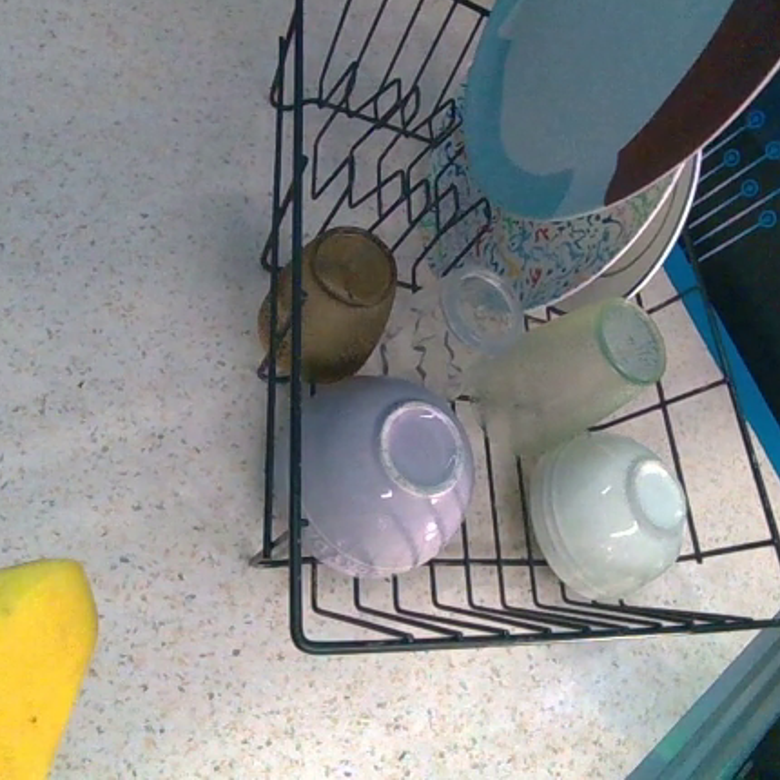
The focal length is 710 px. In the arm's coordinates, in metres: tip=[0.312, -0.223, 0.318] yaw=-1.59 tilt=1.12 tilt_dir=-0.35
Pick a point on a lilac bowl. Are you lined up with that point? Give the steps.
Lilac bowl: pixel (387, 474)
Where the gripper would land if lowered vertically: (67, 711)
Gap right in the picture ≈ 0.107 m
Gap up in the picture ≈ 0.106 m
Picture right, in the arm's axes = (cos(yaw), sin(yaw)) = (cos(-1.59), sin(-1.59)) = (-0.019, -1.000)
Picture up, in the arm's axes = (-sin(yaw), cos(yaw)) = (1.000, -0.019)
Move = gap right × picture right + gap up × picture up = 0.107 × (-0.019, -1.000) + 0.106 × (1.000, -0.019) = (0.104, -0.109) m
Target = tip + move = (0.312, -0.223) + (0.104, -0.109) = (0.416, -0.332) m
Length of the move = √(0.104² + (-0.109)²) = 0.151 m
Lined up (within 0.02 m)? 0.151 ≥ 0.02, so no
